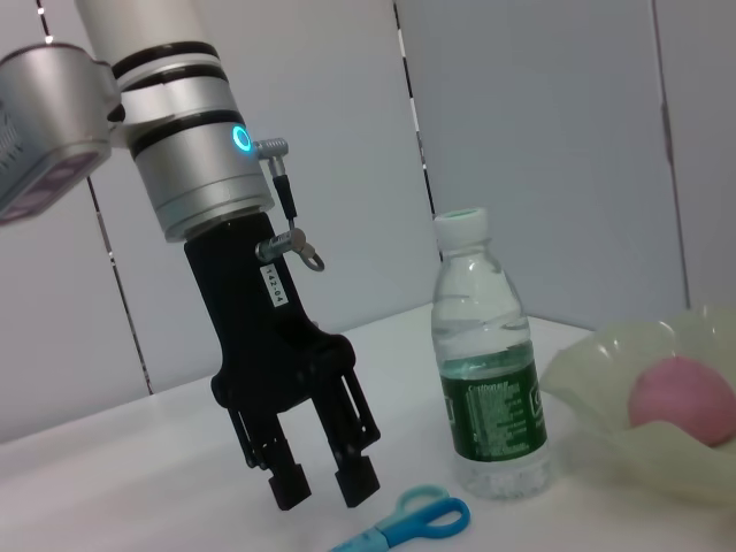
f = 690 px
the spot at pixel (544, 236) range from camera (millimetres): 732
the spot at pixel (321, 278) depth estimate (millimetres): 880
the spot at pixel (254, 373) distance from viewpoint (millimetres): 351
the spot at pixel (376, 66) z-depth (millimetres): 873
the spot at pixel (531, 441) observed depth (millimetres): 421
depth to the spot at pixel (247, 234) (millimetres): 352
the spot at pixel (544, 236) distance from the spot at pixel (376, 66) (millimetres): 316
